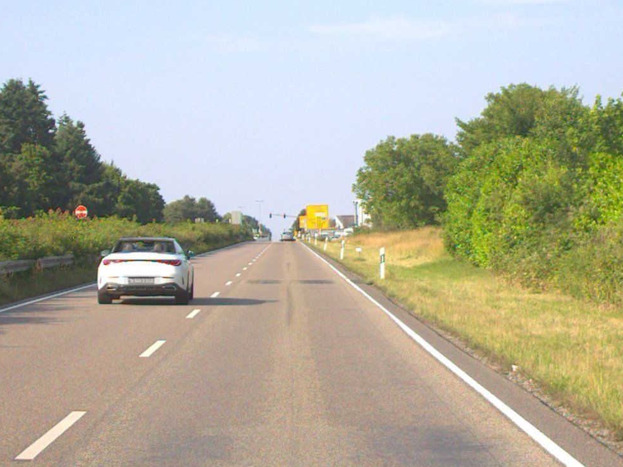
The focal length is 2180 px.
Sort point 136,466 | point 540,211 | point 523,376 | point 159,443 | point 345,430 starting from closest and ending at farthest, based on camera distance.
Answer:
point 136,466
point 159,443
point 345,430
point 523,376
point 540,211

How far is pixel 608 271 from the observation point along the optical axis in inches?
1881

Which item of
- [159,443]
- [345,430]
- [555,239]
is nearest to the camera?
[159,443]

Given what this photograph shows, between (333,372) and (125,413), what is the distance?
18.7 feet

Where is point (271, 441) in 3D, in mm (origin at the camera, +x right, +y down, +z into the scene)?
(-292, 1508, 15885)

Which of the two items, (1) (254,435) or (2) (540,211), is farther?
(2) (540,211)

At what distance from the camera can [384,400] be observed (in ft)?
65.1

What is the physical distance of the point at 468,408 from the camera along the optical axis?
18936 mm

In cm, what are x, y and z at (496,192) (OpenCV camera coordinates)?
(677, -151, 7999)

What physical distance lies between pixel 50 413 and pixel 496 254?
61.1 meters

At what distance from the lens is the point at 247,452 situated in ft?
49.3

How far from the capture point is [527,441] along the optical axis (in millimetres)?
16011

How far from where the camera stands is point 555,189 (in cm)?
6688

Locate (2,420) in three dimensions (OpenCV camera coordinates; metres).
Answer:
(-2.47, 1.49, 17.41)

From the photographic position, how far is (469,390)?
21.2 m

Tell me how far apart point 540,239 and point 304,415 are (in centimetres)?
4536

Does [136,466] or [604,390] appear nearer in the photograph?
[136,466]

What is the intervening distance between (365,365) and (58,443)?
9939mm

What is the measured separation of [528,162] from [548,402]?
5374cm

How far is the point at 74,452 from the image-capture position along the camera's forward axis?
15.0m

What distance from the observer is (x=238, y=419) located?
700 inches

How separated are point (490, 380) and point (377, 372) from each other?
162cm
